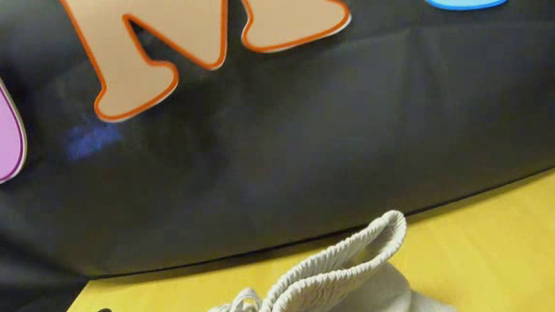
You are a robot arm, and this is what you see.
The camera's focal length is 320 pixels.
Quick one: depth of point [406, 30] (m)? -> 0.365 meters
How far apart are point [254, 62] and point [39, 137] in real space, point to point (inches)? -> 13.2 inches
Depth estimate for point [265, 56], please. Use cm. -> 36.9 centimeters
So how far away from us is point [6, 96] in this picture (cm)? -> 32.0 centimeters
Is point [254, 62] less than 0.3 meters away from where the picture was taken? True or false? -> False
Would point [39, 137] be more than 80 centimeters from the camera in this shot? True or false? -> False
